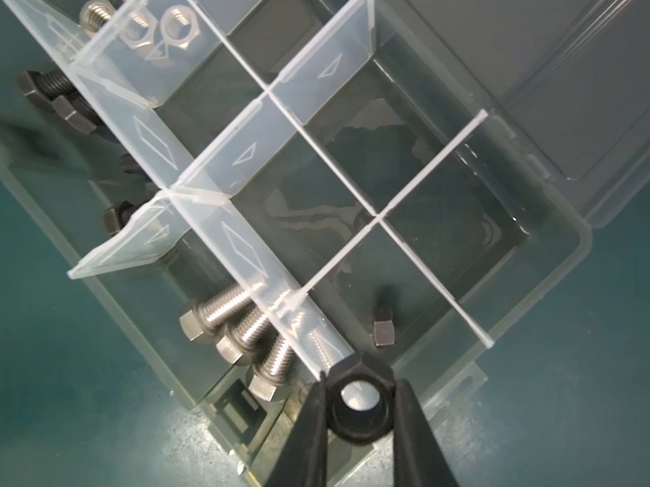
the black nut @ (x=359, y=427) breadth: 2 centimetres.
